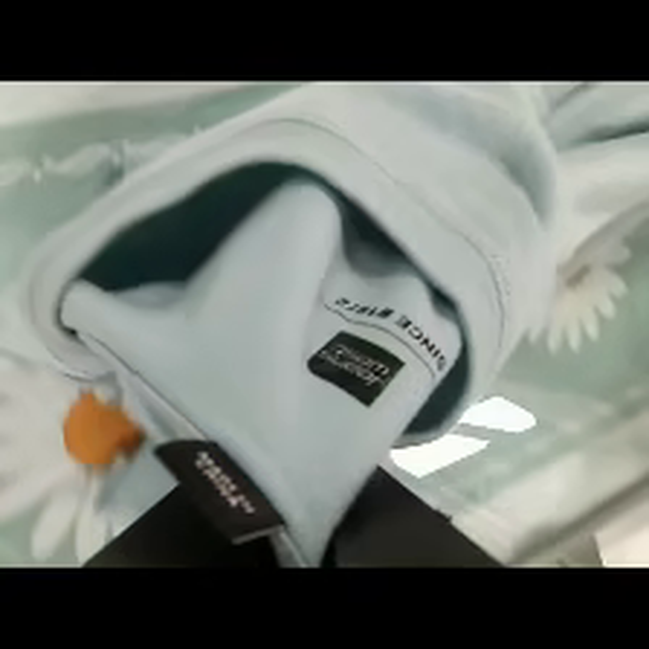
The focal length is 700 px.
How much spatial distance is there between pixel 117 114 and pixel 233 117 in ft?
0.183

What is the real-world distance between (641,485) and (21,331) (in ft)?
1.511

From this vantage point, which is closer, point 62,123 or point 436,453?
point 62,123

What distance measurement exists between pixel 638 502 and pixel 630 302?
0.151m

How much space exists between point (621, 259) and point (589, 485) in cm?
16.4

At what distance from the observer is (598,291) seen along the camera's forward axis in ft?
1.591

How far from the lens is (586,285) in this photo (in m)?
0.477

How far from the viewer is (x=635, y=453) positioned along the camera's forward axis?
527mm

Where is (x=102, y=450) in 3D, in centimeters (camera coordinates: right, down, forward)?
(-9.2, 5.3, 32.2)

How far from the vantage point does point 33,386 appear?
1.000 feet

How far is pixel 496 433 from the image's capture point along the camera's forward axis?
45.1 cm

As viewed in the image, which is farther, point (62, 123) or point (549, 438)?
point (549, 438)

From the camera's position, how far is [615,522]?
1.655 feet

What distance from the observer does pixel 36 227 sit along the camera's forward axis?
0.299 m

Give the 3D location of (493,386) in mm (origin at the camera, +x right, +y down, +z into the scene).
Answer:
(122, 33, 444)

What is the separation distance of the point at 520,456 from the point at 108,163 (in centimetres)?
31.9

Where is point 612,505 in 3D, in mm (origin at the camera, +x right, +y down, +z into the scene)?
(229, 126, 514)

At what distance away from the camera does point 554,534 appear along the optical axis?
1.601 feet

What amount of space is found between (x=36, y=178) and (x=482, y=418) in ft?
0.973

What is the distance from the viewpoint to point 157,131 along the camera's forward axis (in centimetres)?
32.0

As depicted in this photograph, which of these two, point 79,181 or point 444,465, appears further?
point 444,465
